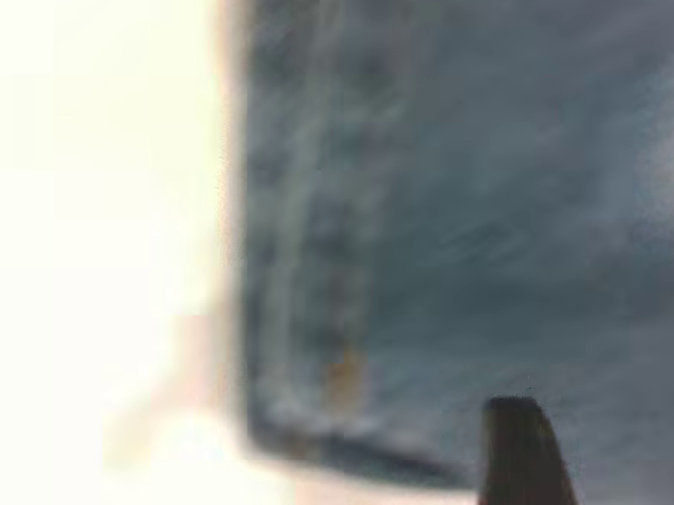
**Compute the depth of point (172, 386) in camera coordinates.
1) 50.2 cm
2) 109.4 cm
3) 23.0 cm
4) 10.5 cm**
3

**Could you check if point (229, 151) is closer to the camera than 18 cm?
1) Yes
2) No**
2

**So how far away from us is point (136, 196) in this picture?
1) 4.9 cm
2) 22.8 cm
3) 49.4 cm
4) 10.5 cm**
2

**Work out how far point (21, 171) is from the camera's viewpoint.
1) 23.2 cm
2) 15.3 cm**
1

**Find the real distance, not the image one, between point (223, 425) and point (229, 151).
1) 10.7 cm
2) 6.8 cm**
2

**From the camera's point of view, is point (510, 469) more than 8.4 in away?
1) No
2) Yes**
1

